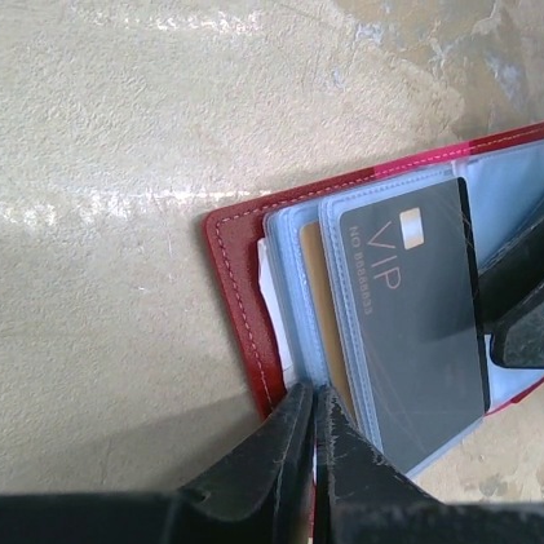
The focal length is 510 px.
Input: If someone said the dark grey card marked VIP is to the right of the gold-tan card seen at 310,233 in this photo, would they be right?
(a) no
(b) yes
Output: b
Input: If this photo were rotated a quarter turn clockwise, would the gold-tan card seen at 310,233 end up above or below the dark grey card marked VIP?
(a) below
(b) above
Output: b
